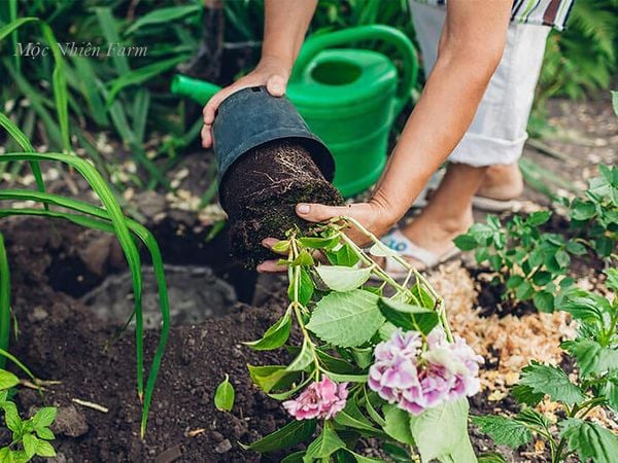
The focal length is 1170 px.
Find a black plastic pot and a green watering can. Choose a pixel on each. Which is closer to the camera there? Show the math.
Black plastic pot: at (262, 129), depth ≈ 161.8 cm
Green watering can: at (343, 97), depth ≈ 208.7 cm
Comparison: 161.8 < 208.7
Closer: black plastic pot
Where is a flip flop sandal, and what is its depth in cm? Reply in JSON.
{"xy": [411, 253], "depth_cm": 210.9}
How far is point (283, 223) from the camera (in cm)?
156.8
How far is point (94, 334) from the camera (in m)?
1.878
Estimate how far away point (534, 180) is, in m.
2.365
